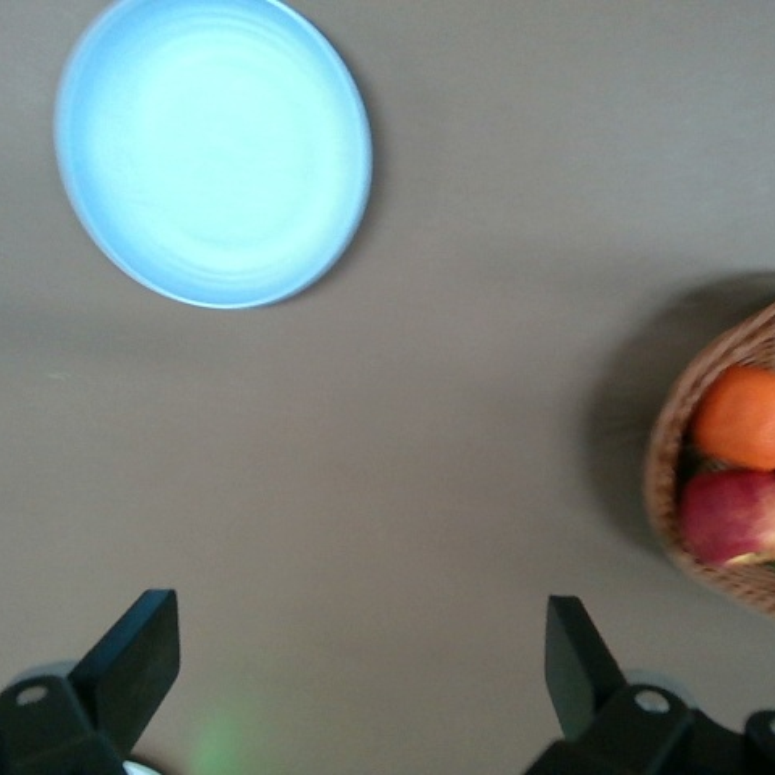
1. In an image editor, if I drag the red apple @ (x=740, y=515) horizontally until it overlaps the gripper, which direction, right or left, do I drag?
left
2. Is a left pan the correct fix for the red apple being off-centre?
no
